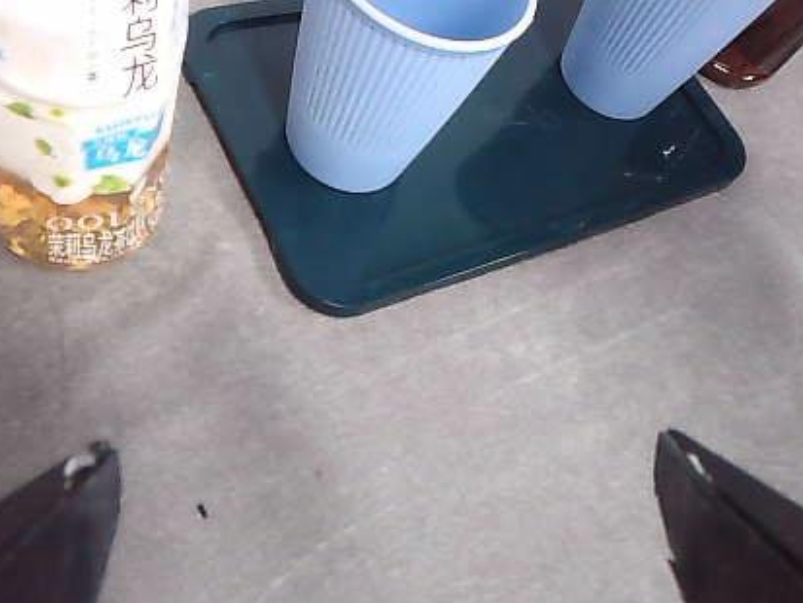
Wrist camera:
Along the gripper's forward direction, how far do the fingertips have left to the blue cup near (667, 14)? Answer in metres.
0.297 meters.
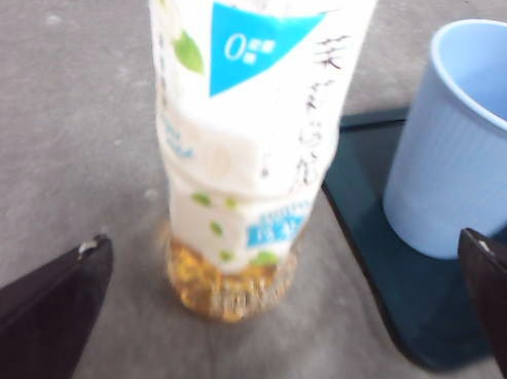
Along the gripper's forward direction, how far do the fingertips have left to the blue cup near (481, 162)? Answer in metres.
0.071 meters.
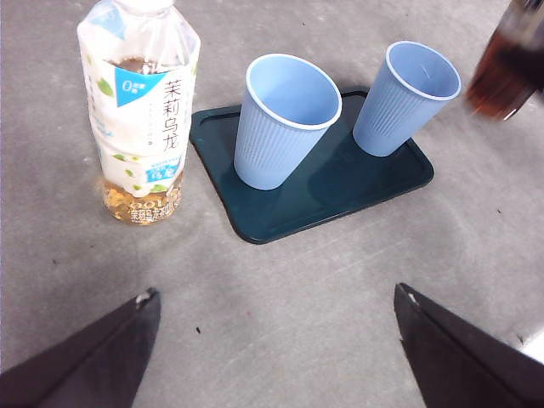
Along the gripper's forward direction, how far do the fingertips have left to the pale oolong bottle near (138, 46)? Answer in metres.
0.108 meters.
